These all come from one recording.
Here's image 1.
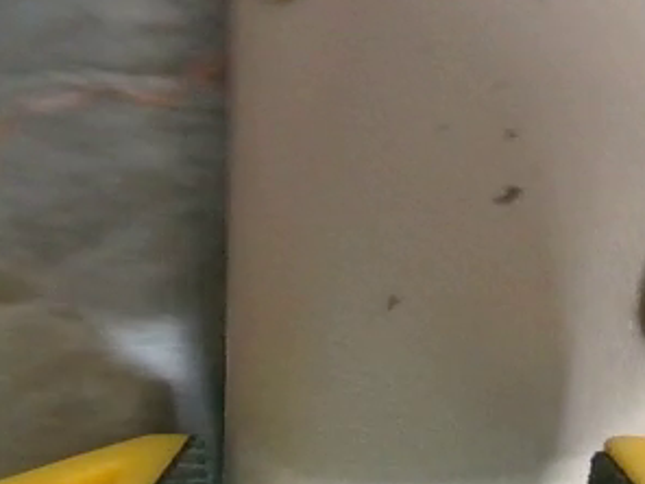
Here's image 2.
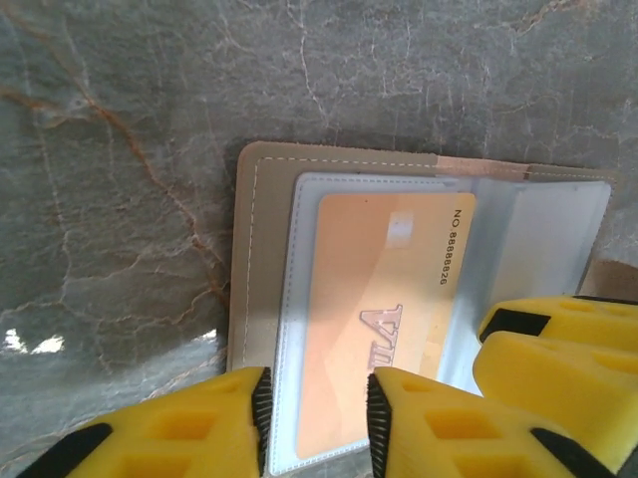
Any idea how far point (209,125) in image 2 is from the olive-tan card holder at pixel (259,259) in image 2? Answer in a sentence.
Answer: It's about 3.3 centimeters.
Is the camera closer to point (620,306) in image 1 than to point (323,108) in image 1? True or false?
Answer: false
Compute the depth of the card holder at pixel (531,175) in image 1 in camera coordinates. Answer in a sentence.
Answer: It's about 8.1 centimeters away.
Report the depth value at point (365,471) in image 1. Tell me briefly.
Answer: Around 9.2 centimeters.
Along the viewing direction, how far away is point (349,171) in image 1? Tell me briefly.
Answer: About 7.6 centimeters from the camera.
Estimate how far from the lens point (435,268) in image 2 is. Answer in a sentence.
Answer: Its depth is about 12.2 centimeters.
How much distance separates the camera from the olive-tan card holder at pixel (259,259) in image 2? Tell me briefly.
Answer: 9.7 centimeters.
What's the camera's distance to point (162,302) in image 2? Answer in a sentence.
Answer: It's about 9.6 centimeters away.
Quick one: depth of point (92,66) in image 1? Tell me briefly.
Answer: Roughly 7.5 centimeters from the viewpoint.
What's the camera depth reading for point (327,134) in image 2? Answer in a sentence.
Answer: The depth is 10.1 centimeters.
